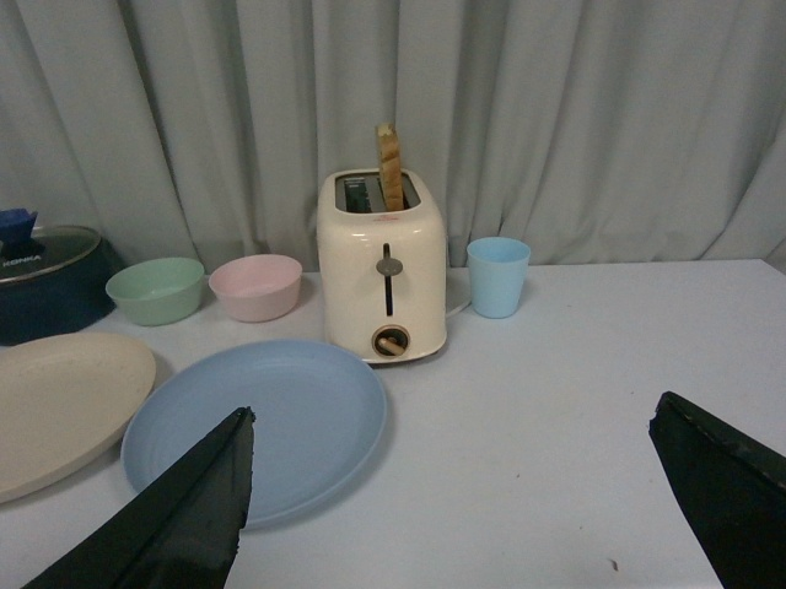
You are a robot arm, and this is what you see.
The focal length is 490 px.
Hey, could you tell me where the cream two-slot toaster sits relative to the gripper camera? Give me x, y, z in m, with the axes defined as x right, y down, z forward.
-0.009, -0.040, 0.462
